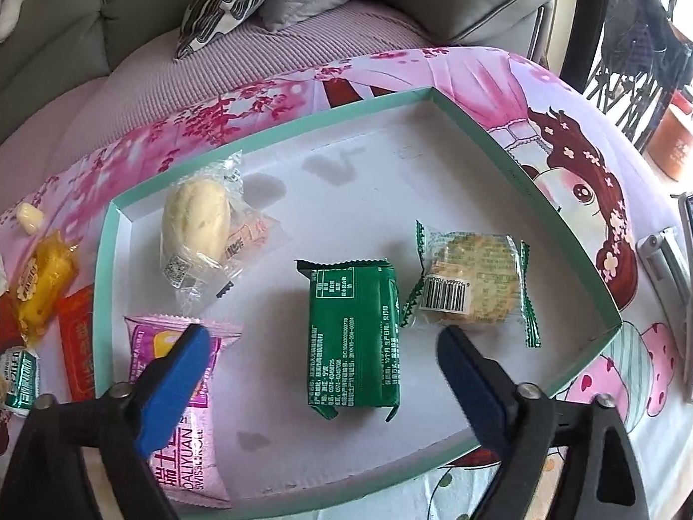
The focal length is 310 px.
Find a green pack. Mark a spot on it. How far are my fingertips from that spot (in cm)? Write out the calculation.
Where the fingertips would meet: pixel (323, 325), depth ≈ 12.9 cm
Green pack: pixel (353, 333), depth ≈ 13.4 cm
Forward = object depth - fingertip depth = 13.4 - 12.9 = 0.5 cm
Right of the fingertips ≈ 1.4 cm
Down from the fingertips ≈ 0.5 cm
Total distance = sqrt(forward^2 + right^2 + down^2) = sqrt(0.5^2 + 1.4^2 + 0.5^2) = 1.6 cm
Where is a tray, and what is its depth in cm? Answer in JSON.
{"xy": [502, 196], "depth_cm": 18.5}
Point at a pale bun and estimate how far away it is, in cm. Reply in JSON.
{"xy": [196, 228], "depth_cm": 15.4}
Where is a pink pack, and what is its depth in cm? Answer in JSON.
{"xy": [195, 444], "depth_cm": 11.0}
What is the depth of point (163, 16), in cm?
62.1
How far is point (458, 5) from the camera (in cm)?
31.7
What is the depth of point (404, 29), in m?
0.379
